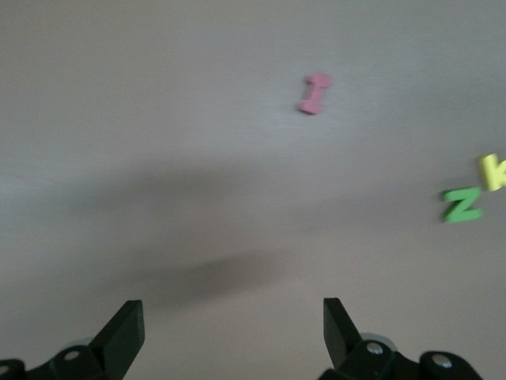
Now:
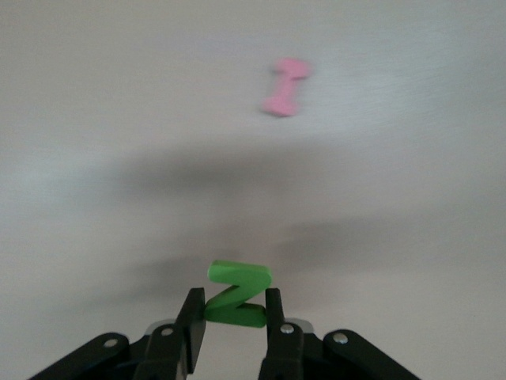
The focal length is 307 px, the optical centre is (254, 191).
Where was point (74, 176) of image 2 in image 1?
[150, 156]
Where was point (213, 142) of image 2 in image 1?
[261, 131]
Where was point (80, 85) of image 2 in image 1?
[159, 86]
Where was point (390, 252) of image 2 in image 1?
[382, 209]
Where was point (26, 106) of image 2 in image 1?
[112, 101]
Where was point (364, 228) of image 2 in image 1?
[365, 192]
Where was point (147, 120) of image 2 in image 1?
[212, 114]
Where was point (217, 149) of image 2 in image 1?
[264, 136]
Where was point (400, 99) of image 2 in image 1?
[387, 104]
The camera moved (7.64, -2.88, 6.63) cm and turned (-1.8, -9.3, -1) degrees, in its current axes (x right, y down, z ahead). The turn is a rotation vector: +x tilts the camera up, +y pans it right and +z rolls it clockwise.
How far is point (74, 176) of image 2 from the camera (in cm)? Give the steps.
Same point in image 1: (150, 156)
Lens distortion: small
With the camera's turn undone = (150, 156) rotated by (1.8, 9.3, 1) degrees = (203, 146)
Shift in x = 203 - 74 = 129 px
Pixels from centre = 203 - 254 = -51 px
Depth = (focal length · move right - pixels from centre · move ahead) / shift = (307 · 7.64 - (-51) · 6.63) / 129 = (2345.48 - (-338.13)) / 129 = 2683.61 / 129 = 20.8 cm
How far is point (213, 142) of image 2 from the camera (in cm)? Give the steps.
Same point in image 1: (261, 131)
Lens distortion: small
With the camera's turn undone = (261, 131) rotated by (1.8, 9.3, 1) degrees = (313, 120)
Shift in x = 313 - 213 = 100 px
Pixels from centre = 313 - 254 = 59 px
Depth = (focal length · move right - pixels from centre · move ahead) / shift = (307 · 7.64 - 59 · 6.63) / 100 = (2345.48 - 391.17) / 100 = 1954.31 / 100 = 19.5 cm
